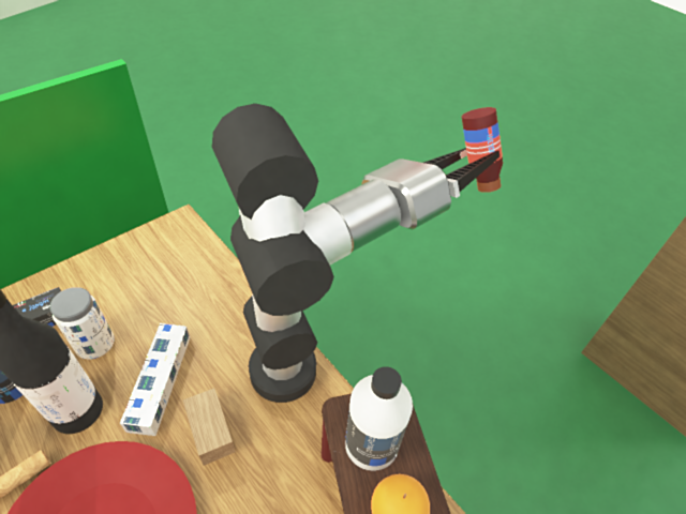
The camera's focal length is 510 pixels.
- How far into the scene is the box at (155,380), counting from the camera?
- Roughly 80.1 cm from the viewpoint.
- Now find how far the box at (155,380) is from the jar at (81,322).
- ~14.2 cm
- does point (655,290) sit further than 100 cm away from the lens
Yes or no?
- Yes
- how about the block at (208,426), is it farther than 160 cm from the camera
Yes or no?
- No
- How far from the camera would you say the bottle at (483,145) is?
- Around 63.4 cm.
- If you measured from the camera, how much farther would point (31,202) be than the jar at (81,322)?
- Approximately 29.9 cm.
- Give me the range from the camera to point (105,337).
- Close to 84.5 cm.
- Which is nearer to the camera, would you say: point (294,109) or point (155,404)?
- point (155,404)
